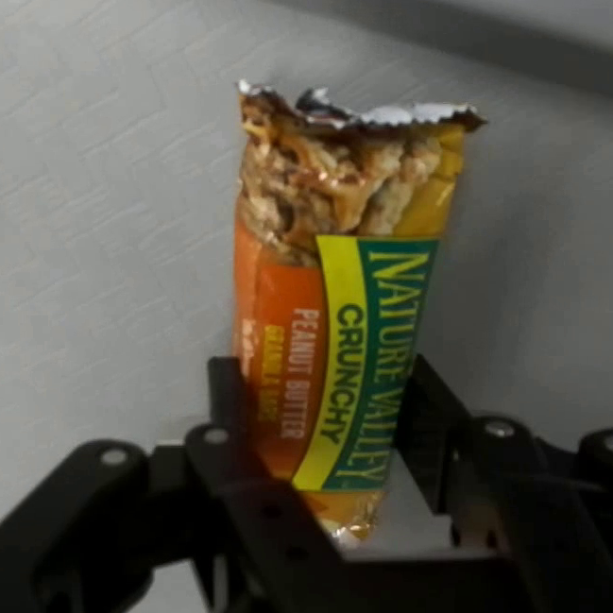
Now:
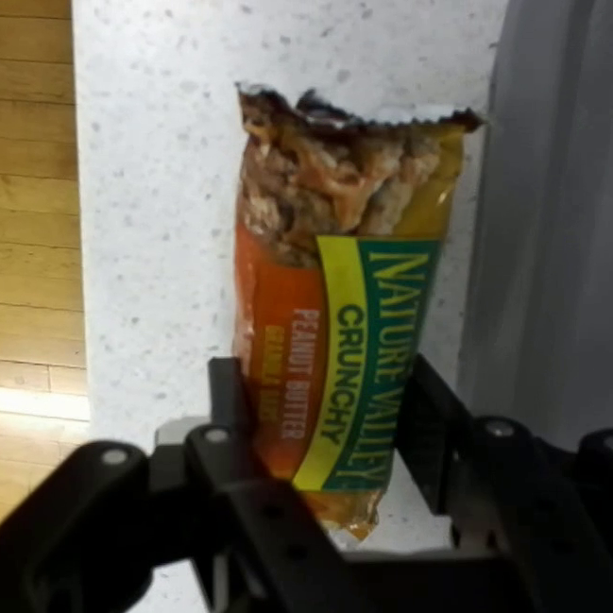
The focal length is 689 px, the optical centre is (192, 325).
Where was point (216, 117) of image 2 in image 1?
out of view
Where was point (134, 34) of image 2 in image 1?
out of view
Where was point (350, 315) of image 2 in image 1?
moved
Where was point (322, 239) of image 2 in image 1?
moved
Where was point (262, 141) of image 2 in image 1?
moved
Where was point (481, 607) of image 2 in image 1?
on the gripper
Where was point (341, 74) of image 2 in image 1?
out of view
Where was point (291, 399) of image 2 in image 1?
moved
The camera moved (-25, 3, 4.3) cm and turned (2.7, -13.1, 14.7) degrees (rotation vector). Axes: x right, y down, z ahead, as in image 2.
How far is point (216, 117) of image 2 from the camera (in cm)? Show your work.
In image 1: out of view, so can't triangulate
Estimated depth ≈ 16.9 cm
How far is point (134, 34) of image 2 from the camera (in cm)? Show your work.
In image 1: out of view, so can't triangulate
Estimated depth ≈ 16.3 cm
